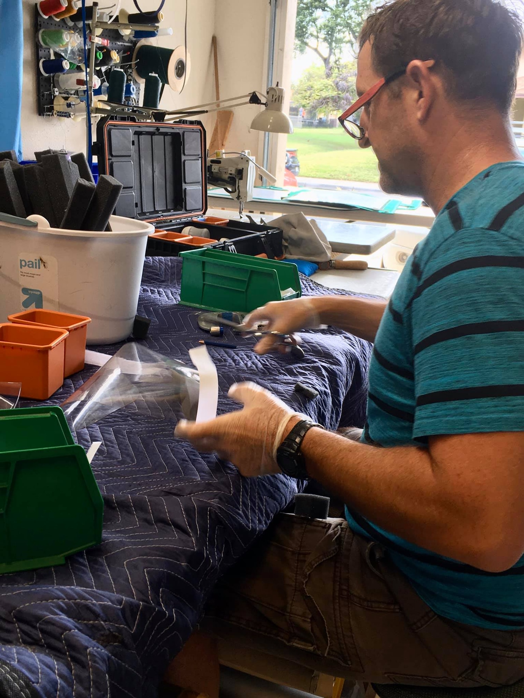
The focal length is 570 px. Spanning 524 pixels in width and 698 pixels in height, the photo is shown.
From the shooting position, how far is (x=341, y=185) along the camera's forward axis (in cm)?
445

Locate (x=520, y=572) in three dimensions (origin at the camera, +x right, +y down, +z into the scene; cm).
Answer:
(33, 28, 72)

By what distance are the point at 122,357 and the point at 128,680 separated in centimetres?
59

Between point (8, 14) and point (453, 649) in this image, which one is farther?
point (8, 14)

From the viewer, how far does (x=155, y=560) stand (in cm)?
59

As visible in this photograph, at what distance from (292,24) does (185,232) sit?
2.74 meters

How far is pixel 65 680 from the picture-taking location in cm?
45

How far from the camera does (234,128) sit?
4113mm

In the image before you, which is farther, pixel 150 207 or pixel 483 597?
pixel 150 207

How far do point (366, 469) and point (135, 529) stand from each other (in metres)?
0.28

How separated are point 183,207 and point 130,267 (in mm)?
1080

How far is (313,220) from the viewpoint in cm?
212

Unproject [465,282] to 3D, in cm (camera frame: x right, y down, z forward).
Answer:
(21, -7, 58)

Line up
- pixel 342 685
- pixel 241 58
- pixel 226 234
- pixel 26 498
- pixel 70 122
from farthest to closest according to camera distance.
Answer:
pixel 241 58, pixel 70 122, pixel 226 234, pixel 342 685, pixel 26 498

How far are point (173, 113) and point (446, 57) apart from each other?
1395mm

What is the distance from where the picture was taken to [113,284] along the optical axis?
1042 millimetres

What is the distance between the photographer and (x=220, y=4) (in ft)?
12.8

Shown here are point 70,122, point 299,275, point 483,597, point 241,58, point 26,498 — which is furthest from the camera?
point 241,58

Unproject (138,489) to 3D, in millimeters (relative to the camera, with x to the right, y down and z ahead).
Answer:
(-149, 170, 690)

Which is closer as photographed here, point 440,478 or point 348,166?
point 440,478

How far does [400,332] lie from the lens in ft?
2.38

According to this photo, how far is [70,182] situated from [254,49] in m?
3.41

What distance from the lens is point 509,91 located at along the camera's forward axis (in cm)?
73
